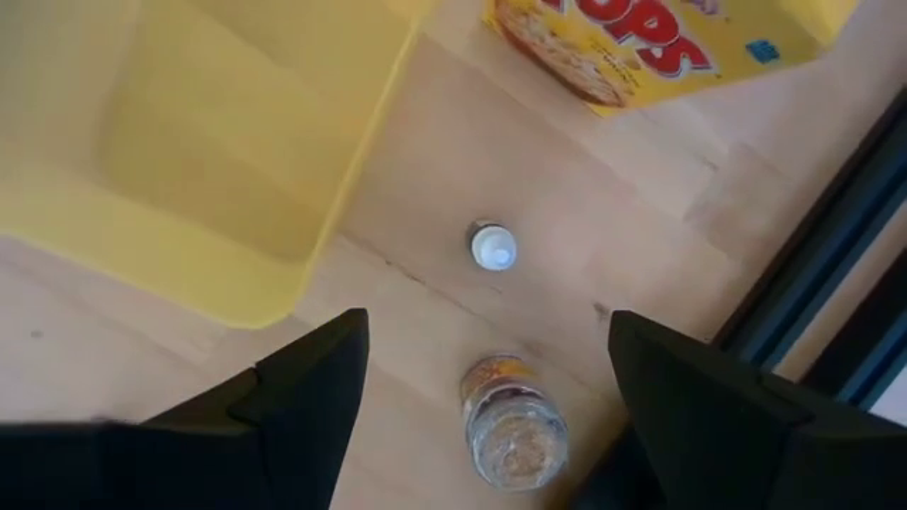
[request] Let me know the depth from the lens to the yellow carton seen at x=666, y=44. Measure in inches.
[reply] 5.2 inches from the camera.
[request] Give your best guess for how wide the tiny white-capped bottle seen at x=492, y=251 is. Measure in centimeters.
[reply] roughly 1.9 centimeters
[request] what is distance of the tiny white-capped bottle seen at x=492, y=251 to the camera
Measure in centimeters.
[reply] Approximately 17.7 centimeters.
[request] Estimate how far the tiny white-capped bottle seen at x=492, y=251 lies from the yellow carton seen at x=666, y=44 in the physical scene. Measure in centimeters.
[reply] Looks like 8.8 centimeters.
